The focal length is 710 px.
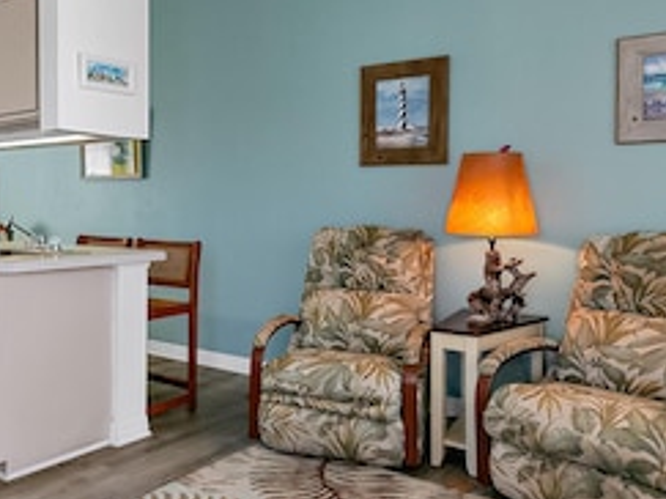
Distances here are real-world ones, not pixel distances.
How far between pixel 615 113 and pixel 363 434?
1.79 meters

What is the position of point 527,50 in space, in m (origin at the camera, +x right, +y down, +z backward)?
(0.89, -0.96, -3.55)

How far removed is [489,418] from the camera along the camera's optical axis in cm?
279

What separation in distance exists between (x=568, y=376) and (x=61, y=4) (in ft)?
8.13

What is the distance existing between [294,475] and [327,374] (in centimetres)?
43

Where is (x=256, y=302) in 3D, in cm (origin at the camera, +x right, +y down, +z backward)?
(-50, 32, -439)

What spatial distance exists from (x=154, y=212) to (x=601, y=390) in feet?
10.1

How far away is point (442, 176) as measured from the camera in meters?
3.79

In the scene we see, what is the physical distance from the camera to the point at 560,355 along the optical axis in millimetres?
3061

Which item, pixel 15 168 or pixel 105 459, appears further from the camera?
pixel 15 168

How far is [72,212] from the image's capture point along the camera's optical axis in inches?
212

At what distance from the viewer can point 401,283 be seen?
3.46 m

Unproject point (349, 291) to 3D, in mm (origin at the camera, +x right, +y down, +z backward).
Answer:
(49, 196, -3537)

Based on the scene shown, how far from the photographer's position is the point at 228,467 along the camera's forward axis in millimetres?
2984

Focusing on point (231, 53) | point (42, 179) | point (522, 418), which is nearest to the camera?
point (522, 418)

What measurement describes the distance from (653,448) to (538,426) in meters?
0.34

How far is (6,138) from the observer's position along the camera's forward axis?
3.41 meters

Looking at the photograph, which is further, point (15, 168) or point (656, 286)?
point (15, 168)

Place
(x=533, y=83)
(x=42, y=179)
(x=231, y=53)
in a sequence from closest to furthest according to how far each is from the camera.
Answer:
(x=533, y=83)
(x=231, y=53)
(x=42, y=179)

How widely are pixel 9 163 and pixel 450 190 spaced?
153 inches

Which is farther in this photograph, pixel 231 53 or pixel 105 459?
pixel 231 53

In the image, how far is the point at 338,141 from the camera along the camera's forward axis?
160 inches

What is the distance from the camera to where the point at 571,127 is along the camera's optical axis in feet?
11.4
